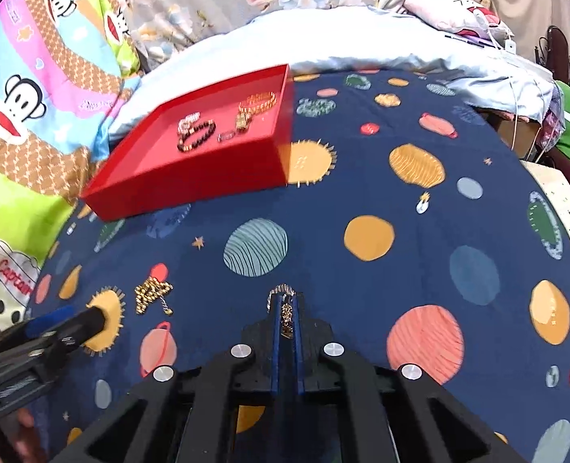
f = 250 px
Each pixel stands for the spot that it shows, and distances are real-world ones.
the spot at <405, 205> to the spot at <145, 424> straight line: 191mm.
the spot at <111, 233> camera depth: 242mm.
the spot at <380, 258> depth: 150mm.
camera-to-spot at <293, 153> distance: 237mm.
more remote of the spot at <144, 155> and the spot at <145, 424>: The spot at <144, 155>.
